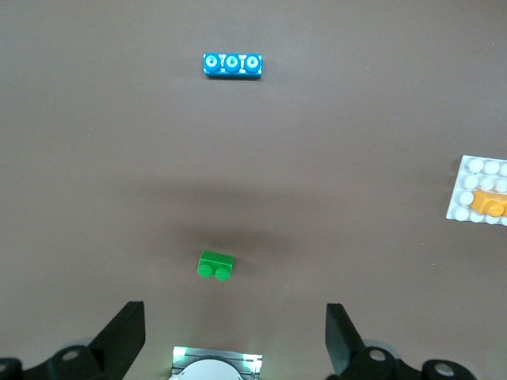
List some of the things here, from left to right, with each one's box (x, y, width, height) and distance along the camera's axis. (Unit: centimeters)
1. green toy brick: [197, 251, 37, 30], 58.2 cm
2. blue toy brick: [203, 52, 59, 26], 48.1 cm
3. white studded baseplate: [446, 155, 61, 71], 58.4 cm
4. orange toy brick: [470, 191, 37, 26], 56.4 cm

